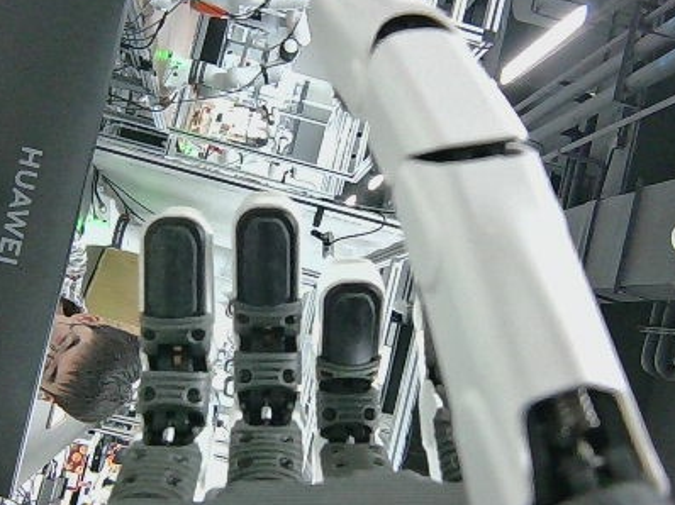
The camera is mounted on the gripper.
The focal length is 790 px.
Is the point at <470, 419> more than 43 mm from where the picture was taken? Yes.
For this image, determine the depth of the point at <494, 256>. Answer in a sentence. The point at <494, 256> appears at a camera distance of 96 mm.
Work out how far the point at <479, 441> is from the camera's viewpoint. Answer in a sentence. In this image, the depth of the point at <479, 441> is roughly 90 mm.
Estimate how far from the lens the point at <589, 360> is. Answer in a sentence. The point at <589, 360> has a depth from the camera of 89 mm.
How far away does the point at <494, 255> sit from the point where this was shot? Answer in a sentence. Measured from the camera, the point at <494, 255> is 96 mm away.
Is the gap between the camera and the point at <624, 448> smaller than 100 mm? Yes.
Measure the point at <494, 256> to the point at <589, 360>, straight line. Answer in a sentence. From the point at <494, 256> to the point at <589, 360> it is 16 mm.
